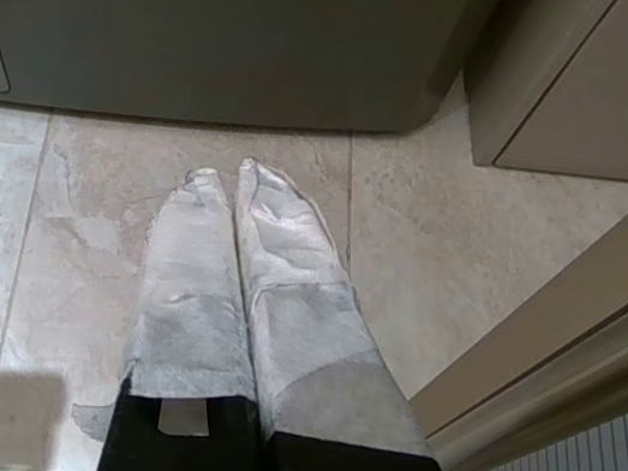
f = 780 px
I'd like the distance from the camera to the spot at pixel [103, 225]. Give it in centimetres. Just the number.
77.8
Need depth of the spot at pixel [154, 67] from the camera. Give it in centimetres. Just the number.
73.8
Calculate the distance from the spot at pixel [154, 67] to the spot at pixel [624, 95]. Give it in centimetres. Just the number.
43.1
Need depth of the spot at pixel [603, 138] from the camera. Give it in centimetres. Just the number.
81.6
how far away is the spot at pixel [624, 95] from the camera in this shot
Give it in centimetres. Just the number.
75.4
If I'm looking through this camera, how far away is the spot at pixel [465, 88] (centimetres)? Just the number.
92.1
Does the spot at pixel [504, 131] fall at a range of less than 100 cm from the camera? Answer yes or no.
Yes
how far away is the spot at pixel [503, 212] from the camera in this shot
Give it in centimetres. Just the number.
86.2
